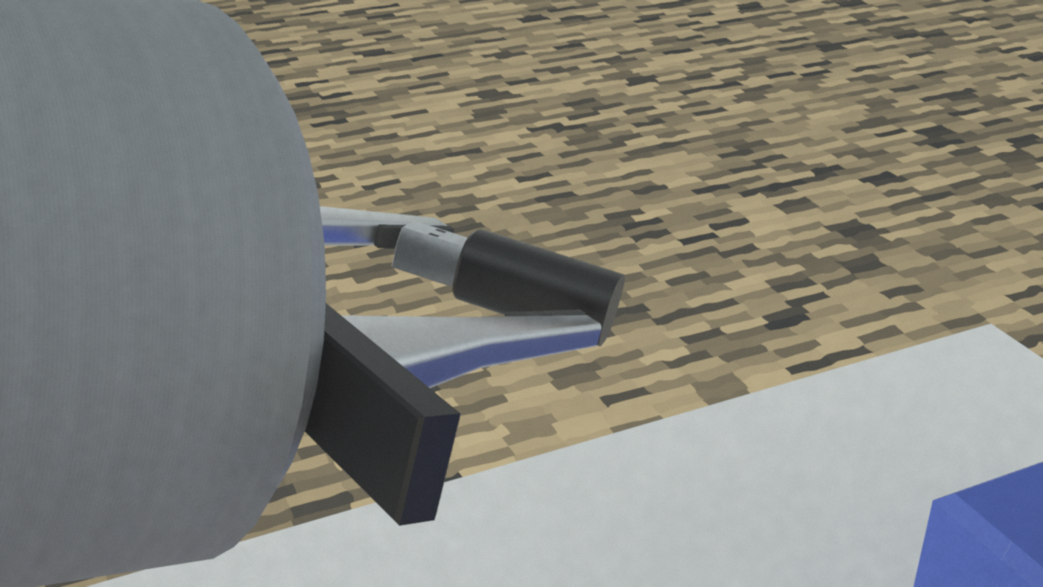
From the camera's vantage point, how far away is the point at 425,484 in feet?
0.495

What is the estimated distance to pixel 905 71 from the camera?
346.1cm

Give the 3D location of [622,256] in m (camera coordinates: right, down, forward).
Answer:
(0.199, -0.073, 2.566)

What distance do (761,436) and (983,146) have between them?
103.72 inches

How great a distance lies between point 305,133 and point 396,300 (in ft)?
2.641

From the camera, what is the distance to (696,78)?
11.140 ft

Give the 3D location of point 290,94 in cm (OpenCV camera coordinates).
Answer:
(-58.1, -50.1, 326.7)

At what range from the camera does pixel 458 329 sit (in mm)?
188

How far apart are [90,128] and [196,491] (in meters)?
0.045

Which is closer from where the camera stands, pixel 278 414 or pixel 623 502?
pixel 278 414

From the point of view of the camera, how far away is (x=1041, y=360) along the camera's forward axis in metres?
0.692

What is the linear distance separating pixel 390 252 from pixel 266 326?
2.427 meters

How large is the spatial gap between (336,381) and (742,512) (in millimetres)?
447

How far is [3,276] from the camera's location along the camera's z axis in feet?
0.437

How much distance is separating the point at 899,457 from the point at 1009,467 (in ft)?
0.167

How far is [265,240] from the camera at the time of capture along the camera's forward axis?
15.2cm

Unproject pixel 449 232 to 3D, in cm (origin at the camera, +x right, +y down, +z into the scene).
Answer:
(-1.3, -1.1, 22.9)

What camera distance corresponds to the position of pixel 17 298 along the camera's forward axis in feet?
0.439

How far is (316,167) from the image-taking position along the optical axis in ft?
9.508

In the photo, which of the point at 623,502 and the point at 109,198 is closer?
the point at 109,198
